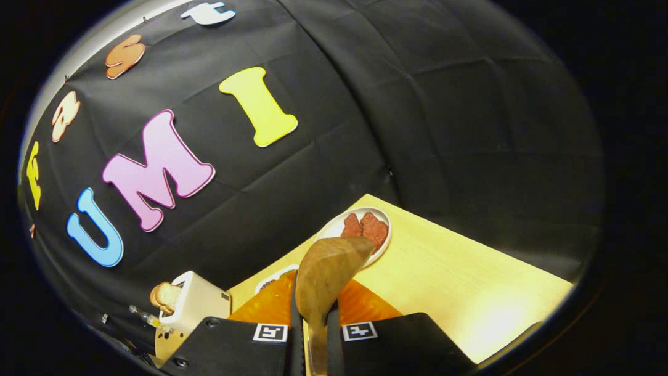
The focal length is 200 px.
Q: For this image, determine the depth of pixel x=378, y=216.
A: Its depth is about 19.4 in.
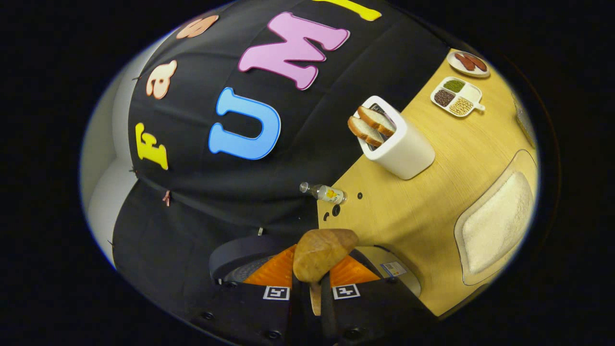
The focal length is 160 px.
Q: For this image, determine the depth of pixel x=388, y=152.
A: Its depth is about 11.0 in.
